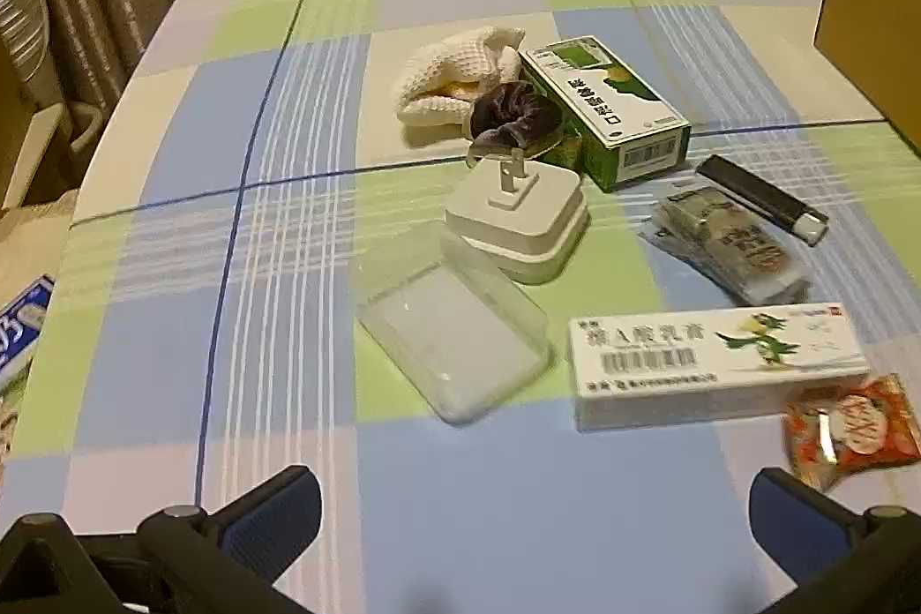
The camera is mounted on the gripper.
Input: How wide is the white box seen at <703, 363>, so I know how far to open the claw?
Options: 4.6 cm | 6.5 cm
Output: 4.6 cm
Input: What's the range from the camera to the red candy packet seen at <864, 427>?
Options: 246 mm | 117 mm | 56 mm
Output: 246 mm
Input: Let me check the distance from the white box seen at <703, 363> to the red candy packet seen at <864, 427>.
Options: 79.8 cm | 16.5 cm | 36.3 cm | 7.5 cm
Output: 7.5 cm
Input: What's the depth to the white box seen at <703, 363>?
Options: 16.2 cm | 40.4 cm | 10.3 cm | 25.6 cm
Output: 25.6 cm
